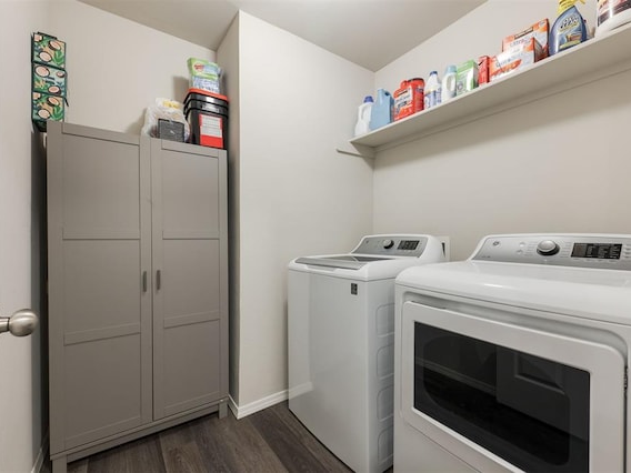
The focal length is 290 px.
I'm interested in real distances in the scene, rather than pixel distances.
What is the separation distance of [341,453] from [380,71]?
2661mm

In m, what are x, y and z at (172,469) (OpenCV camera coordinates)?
(-0.68, 1.10, 1.39)

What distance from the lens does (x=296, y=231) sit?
2.03 m

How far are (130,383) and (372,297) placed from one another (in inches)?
51.8

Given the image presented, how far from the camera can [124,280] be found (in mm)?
1496

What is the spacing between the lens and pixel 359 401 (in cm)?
132

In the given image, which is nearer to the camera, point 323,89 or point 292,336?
point 292,336

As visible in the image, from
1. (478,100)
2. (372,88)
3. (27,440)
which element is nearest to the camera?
(27,440)

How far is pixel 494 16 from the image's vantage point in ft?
5.53

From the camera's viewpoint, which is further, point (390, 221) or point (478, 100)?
point (390, 221)

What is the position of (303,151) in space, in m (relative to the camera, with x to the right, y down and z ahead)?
(-0.08, -0.60, 2.07)

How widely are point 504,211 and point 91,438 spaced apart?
2436 mm

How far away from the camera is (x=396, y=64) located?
230 centimetres

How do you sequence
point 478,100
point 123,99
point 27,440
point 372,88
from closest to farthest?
point 27,440
point 478,100
point 123,99
point 372,88

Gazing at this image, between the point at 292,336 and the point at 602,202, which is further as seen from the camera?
the point at 292,336

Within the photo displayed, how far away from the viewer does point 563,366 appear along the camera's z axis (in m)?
0.76

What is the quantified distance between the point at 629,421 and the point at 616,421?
0.02 m

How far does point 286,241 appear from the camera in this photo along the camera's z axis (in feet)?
6.52

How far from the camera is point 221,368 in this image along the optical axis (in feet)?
5.78

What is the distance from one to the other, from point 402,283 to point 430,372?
1.09 feet

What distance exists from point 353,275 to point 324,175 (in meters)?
1.06

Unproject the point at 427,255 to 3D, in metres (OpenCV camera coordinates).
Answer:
(0.59, 0.10, 1.55)

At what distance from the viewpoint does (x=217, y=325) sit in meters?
1.75
